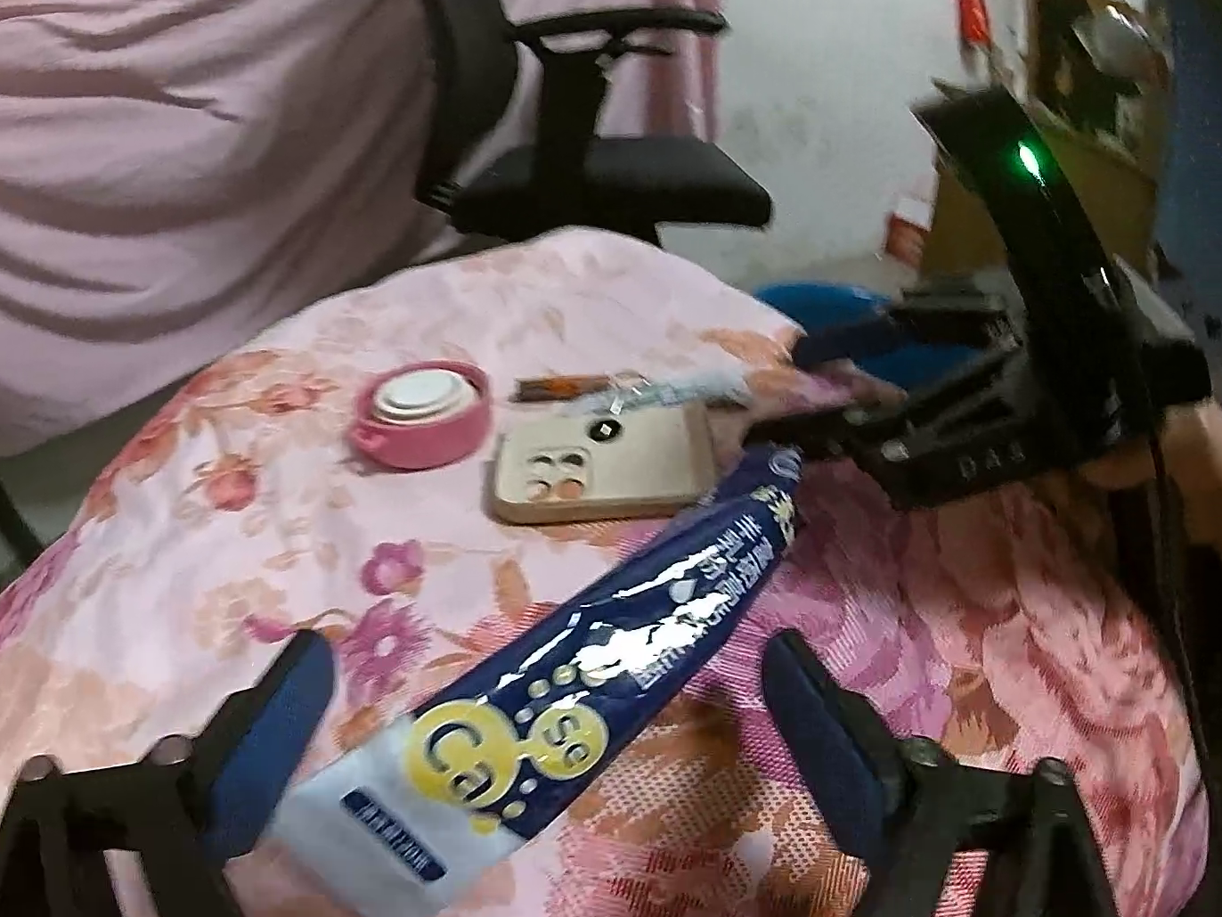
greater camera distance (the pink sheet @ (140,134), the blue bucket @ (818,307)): The pink sheet
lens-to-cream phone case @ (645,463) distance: 18.4 cm
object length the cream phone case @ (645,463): 7.6 cm
